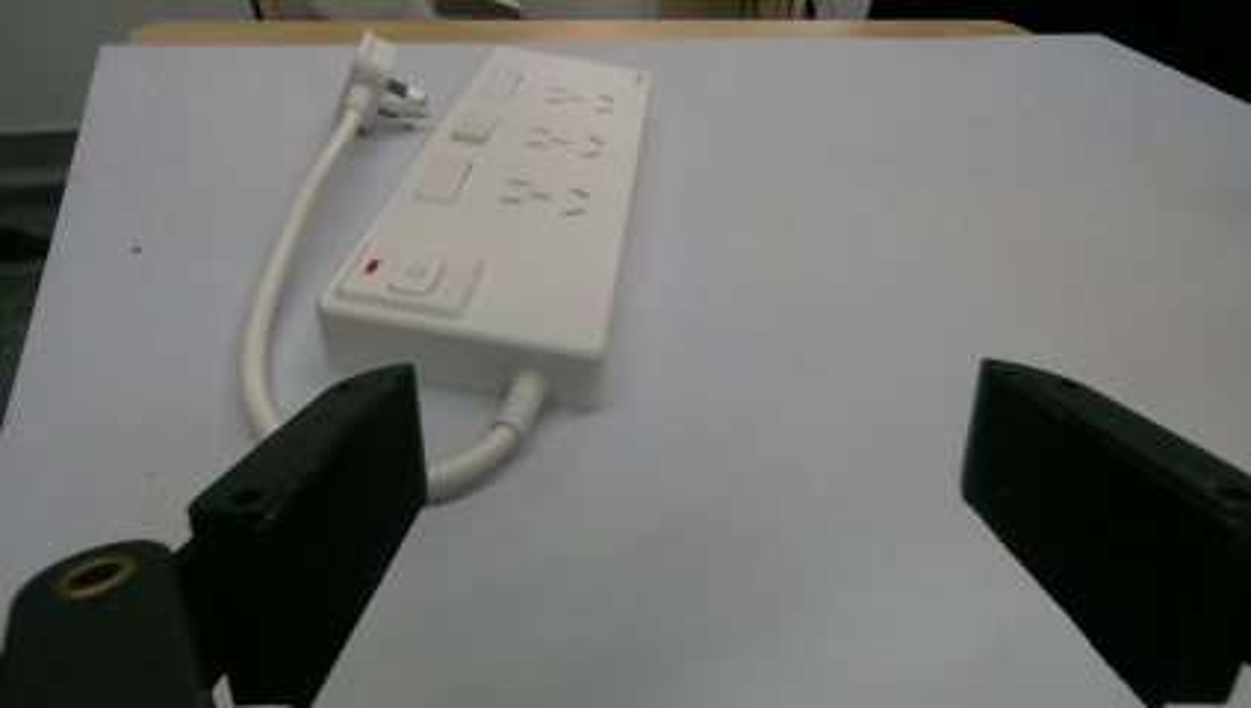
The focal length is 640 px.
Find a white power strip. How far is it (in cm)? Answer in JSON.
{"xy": [470, 290], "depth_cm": 19.7}
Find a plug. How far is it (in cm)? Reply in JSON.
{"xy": [370, 81], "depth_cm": 28.0}
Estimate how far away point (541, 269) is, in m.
0.211
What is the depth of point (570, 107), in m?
0.294
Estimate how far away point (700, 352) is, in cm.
22.9
